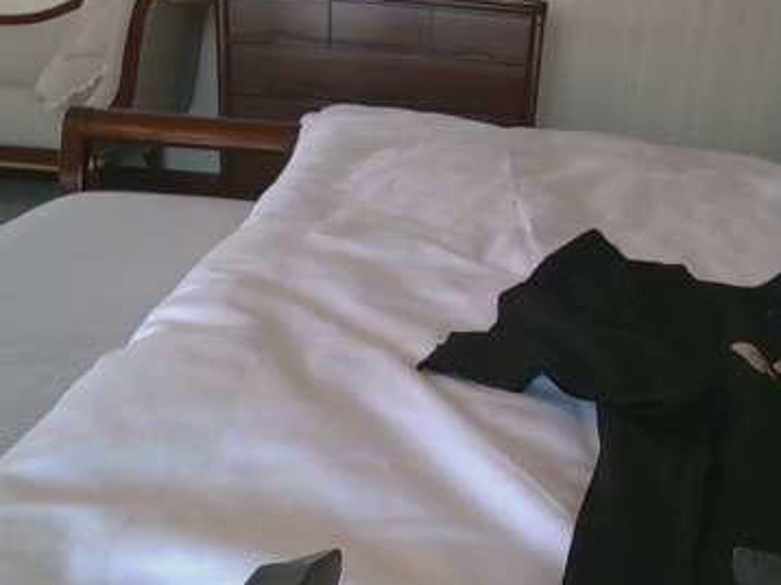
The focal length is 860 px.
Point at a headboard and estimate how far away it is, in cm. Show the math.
Position in the image: (306, 42)
Edges: (219, 46), (539, 56)
Span in pixels = sqrt((539 - 219)^2 + (56 - 46)^2) = 320 px
Real span: about 111.5 cm
Depth = focal length * real span / span in pixels = 860 * 111.5 / 320 = 299.7 cm
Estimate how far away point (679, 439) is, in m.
0.437
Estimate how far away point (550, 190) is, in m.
1.063
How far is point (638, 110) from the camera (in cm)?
358.7
